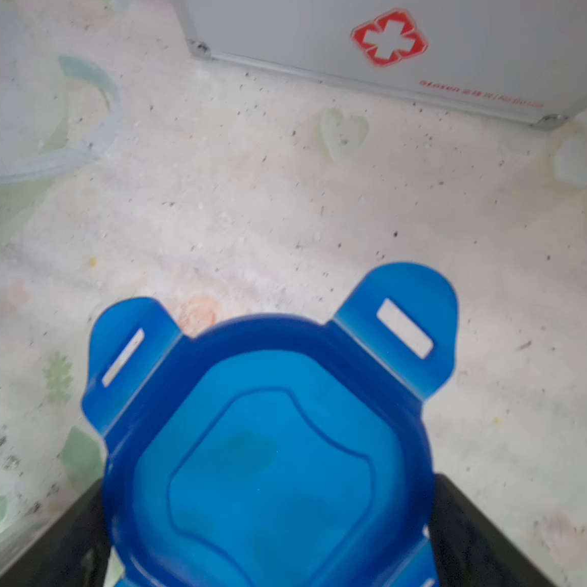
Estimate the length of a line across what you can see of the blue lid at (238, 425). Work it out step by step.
Real size ~ 8.1 cm
Edge pixels: (93, 425), (422, 425)
Size in pixels = 422 - 93 = 329 px
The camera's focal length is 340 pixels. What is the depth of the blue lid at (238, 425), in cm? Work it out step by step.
Distance = focal length * real size / size in pixels = 340 * 8.1 / 329 = 8.4 cm
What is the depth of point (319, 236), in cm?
24.0
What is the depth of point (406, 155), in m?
0.237
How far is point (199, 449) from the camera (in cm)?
8.4
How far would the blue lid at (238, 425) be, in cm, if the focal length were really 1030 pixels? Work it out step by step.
Distance = focal length * real size / size in pixels = 1030 * 8.1 / 329 = 25.4 cm
